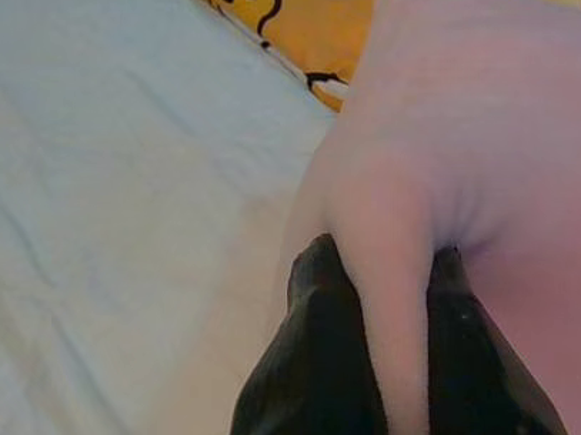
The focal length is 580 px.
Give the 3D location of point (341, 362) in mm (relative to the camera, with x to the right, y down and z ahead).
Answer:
(6, 16, 63)

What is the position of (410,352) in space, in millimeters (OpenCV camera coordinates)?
(14, 15, 64)

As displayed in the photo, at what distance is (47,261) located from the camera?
0.31 metres

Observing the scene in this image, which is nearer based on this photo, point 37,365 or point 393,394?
point 393,394

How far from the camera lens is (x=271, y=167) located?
361 millimetres

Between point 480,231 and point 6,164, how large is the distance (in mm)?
345

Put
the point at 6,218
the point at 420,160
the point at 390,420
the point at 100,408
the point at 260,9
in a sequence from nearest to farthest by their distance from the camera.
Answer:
1. the point at 390,420
2. the point at 420,160
3. the point at 100,408
4. the point at 6,218
5. the point at 260,9

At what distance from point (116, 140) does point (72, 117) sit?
0.04 m

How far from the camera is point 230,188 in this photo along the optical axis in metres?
0.35

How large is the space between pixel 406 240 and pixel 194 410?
207mm

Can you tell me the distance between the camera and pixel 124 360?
0.27 meters

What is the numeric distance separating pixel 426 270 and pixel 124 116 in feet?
1.16

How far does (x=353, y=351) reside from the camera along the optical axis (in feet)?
0.21

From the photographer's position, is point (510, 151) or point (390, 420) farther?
point (510, 151)

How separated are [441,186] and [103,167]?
0.31 meters

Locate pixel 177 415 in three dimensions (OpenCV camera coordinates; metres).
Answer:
(-0.049, 0.086, 0.254)

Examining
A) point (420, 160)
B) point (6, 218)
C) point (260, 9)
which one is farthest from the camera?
point (260, 9)

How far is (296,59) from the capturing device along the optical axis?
418mm

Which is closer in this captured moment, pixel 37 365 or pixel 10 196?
pixel 37 365

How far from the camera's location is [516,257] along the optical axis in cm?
9.9

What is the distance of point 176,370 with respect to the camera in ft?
0.88

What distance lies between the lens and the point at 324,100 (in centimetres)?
39.7
